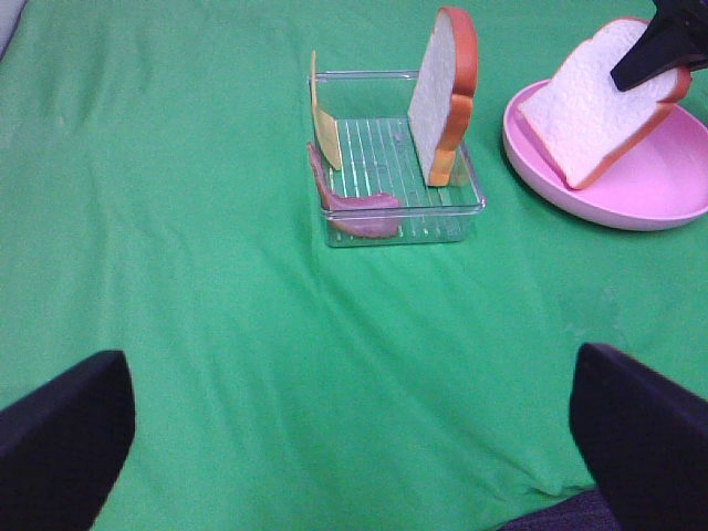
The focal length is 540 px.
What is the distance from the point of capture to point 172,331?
0.40 metres

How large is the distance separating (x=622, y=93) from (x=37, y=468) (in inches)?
19.43

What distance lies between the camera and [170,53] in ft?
2.05

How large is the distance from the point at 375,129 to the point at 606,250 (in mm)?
246

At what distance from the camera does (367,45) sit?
2.162ft

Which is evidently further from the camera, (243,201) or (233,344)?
(243,201)

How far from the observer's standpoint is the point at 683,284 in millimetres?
453

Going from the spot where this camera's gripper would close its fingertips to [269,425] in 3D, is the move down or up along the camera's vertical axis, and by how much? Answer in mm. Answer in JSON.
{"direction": "down", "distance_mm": 89}

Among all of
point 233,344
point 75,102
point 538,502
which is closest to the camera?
point 538,502

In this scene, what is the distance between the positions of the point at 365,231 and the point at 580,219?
20.2 centimetres

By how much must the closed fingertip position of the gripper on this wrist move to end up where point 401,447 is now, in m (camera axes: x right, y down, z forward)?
(0.032, 0.101, 0.233)

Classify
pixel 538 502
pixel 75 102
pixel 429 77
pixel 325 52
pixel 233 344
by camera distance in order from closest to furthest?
pixel 538 502 → pixel 233 344 → pixel 429 77 → pixel 75 102 → pixel 325 52

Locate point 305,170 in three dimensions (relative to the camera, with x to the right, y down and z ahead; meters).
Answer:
(-0.044, -0.067, 0.517)

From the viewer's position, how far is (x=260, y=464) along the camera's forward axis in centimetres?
34.2

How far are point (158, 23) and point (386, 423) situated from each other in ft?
1.80

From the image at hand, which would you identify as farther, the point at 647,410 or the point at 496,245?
the point at 496,245

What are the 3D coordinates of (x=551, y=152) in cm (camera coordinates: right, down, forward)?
(19.3, -8.6, 53.0)

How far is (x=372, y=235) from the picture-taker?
1.466 feet

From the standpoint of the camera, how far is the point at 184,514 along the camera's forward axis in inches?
12.67

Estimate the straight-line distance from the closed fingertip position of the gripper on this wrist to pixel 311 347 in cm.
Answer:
28.1

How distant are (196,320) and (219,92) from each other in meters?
0.28

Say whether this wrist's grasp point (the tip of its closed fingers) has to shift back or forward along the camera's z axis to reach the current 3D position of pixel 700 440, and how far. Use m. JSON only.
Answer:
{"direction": "back", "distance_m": 0.039}

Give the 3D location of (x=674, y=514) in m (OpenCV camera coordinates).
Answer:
(0.052, 0.044, 0.088)

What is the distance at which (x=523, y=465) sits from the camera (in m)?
0.35

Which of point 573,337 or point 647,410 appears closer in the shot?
point 647,410

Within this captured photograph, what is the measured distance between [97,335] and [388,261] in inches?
8.88

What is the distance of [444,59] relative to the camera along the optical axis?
0.45 meters
